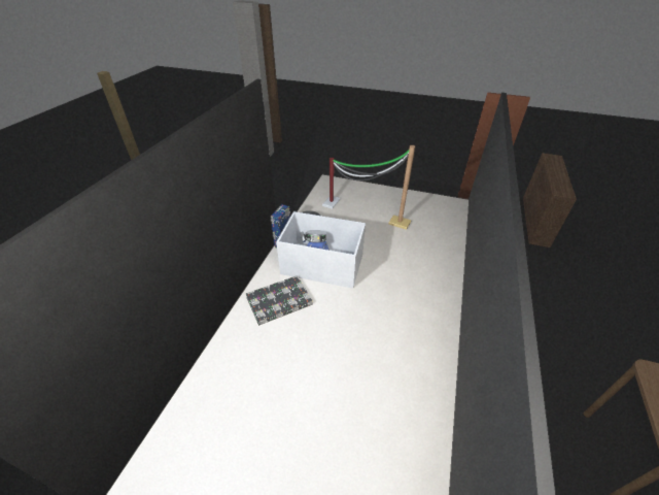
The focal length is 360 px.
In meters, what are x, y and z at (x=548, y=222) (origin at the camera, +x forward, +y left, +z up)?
(2.544, -1.547, 0.178)

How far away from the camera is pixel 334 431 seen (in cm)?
99.8

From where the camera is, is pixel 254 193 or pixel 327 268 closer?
pixel 327 268

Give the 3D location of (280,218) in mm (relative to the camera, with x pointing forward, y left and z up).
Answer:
(1463, 199, 119)

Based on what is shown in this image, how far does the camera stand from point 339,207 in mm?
1800

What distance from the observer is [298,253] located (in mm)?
1347

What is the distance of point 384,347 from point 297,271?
0.45m

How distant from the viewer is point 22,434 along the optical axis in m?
0.99

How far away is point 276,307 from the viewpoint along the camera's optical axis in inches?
50.86

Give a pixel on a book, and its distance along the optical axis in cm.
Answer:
(278,299), 132.1 cm

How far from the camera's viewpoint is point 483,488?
63.8cm

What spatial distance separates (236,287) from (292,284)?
0.77 metres

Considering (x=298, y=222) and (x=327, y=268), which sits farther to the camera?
(x=298, y=222)

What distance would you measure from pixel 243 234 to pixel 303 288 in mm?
760

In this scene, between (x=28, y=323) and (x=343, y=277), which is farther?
(x=343, y=277)

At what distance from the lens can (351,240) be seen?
1.50m

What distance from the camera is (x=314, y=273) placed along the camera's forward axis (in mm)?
1398

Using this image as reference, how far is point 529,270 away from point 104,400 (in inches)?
99.36
